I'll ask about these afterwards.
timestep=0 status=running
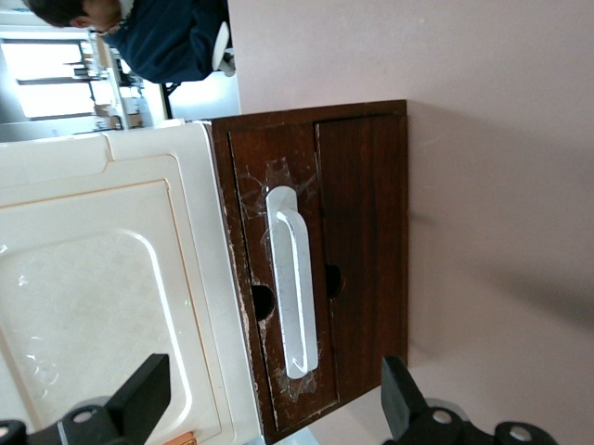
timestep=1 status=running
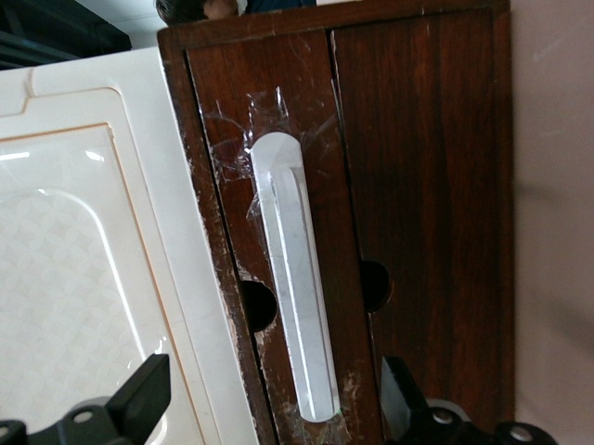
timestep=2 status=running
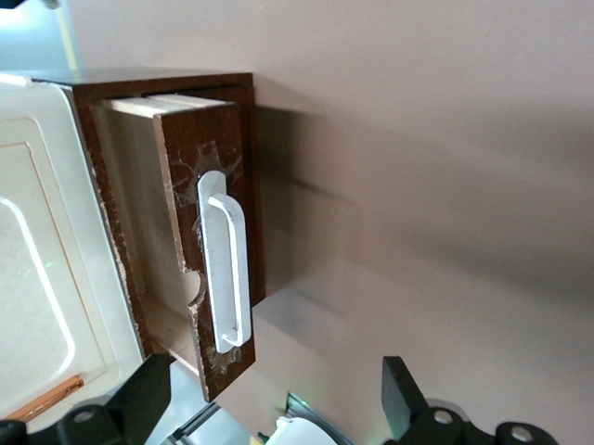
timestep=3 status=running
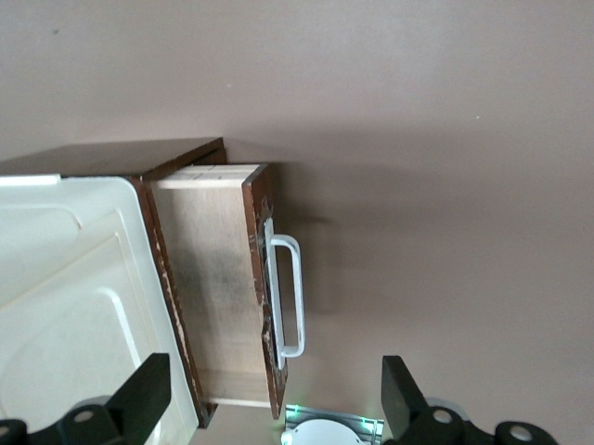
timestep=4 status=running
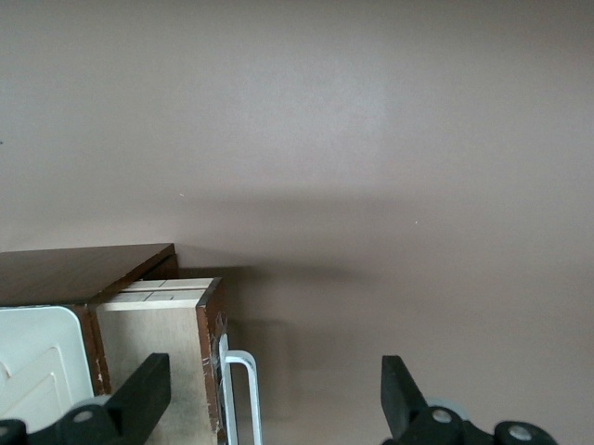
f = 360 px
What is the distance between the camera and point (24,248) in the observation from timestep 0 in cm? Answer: In camera coordinates, point (24,248) in the observation from timestep 0 has a depth of 25.2 centimeters.
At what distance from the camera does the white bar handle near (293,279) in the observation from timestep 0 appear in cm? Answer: Relative to the camera, the white bar handle near (293,279) in the observation from timestep 0 sits at a depth of 34.7 centimeters.
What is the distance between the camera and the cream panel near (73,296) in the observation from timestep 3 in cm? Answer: The distance from the camera to the cream panel near (73,296) in the observation from timestep 3 is 27.5 centimeters.
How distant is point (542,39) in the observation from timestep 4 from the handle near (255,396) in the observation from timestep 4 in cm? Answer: The distance separating the handle near (255,396) in the observation from timestep 4 and point (542,39) in the observation from timestep 4 is roughly 54.6 centimeters.
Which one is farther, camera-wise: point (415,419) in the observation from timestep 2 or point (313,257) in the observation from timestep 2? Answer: Measured from the camera, the farther of point (415,419) in the observation from timestep 2 and point (313,257) in the observation from timestep 2 is point (313,257) in the observation from timestep 2.
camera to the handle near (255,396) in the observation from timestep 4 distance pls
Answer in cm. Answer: The estimated depth of the handle near (255,396) in the observation from timestep 4 from the camera is 39.8 centimeters.
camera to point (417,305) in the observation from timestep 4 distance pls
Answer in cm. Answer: The scene depth at point (417,305) in the observation from timestep 4 is 53.0 centimeters.
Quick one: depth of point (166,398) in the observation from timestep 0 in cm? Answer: The distance between the lens and point (166,398) in the observation from timestep 0 is 14.2 centimeters.
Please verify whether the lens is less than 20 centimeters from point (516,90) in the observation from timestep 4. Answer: no
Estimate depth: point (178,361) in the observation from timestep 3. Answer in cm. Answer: Looking through the camera, point (178,361) in the observation from timestep 3 is about 42.1 centimeters away.
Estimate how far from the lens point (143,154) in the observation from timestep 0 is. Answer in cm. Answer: Along the camera's viewing axis, point (143,154) in the observation from timestep 0 is 27.3 centimeters out.
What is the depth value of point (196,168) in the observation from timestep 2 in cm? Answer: The scene depth at point (196,168) in the observation from timestep 2 is 30.1 centimeters.
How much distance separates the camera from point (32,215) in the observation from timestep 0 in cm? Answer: The camera sees point (32,215) in the observation from timestep 0 at a depth of 24.9 centimeters.
